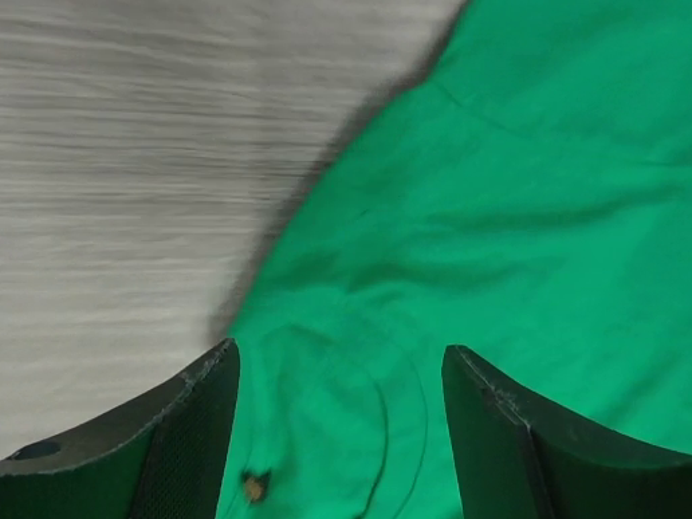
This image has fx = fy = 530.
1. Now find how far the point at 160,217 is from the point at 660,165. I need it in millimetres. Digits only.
198
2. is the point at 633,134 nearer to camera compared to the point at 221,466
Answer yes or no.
no
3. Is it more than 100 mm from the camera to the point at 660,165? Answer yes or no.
yes
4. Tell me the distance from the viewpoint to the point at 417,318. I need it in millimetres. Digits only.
216
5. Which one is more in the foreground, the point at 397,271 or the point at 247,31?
point at 247,31
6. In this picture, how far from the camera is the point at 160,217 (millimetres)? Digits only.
183
